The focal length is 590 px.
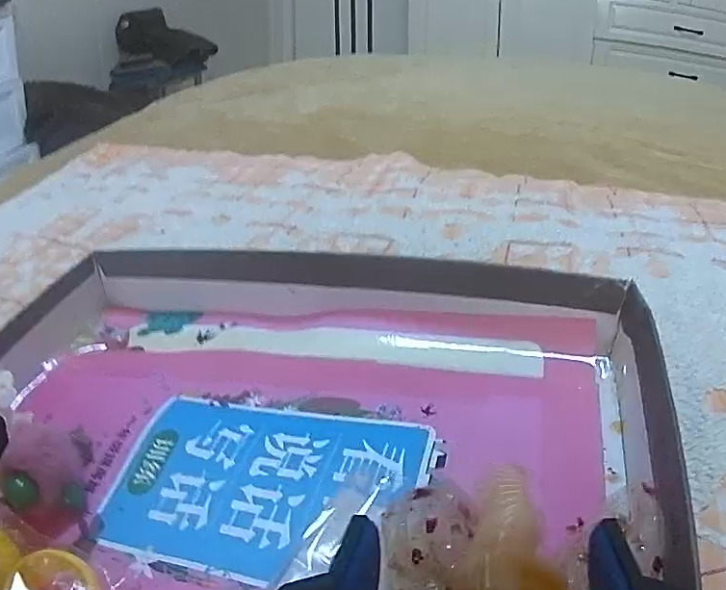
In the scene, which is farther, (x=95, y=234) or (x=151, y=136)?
(x=151, y=136)

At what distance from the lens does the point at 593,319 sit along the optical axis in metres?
0.261

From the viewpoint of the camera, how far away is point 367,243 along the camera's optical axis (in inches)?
15.27

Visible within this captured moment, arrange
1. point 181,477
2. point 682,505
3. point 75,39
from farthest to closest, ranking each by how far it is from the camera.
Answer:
1. point 75,39
2. point 181,477
3. point 682,505

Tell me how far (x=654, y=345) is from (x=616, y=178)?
35.3cm

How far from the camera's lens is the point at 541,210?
0.410 meters

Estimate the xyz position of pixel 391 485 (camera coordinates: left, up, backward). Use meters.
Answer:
(-0.009, -0.067, -0.201)

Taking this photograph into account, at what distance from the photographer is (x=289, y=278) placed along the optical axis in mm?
305

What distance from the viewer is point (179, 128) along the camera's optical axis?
813 mm

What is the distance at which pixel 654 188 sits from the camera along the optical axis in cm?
49.4

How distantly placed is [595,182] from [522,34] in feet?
6.974

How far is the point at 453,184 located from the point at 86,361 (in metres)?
0.303

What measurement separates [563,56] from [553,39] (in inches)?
3.36

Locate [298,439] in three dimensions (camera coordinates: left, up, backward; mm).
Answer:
(26, -56, -227)

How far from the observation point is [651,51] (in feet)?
6.968

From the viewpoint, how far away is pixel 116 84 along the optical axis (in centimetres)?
212.9

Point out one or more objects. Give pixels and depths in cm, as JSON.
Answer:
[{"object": "shallow cardboard tray", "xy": [353, 265], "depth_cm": 29.3}]

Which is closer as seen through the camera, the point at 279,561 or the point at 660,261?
the point at 279,561
